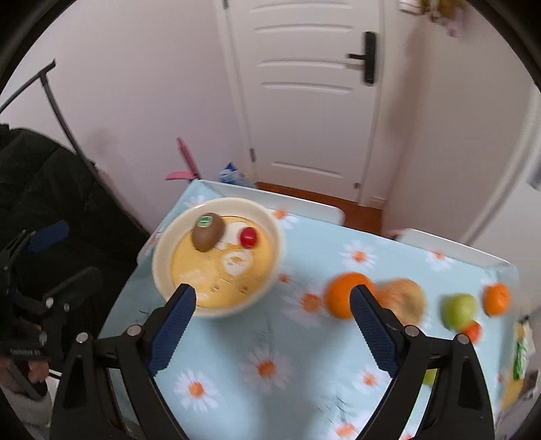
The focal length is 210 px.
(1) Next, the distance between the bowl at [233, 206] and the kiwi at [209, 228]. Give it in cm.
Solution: Approximately 6.5 centimeters.
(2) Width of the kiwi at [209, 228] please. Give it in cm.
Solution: Approximately 6.1 centimeters.
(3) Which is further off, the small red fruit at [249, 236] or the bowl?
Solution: The bowl.
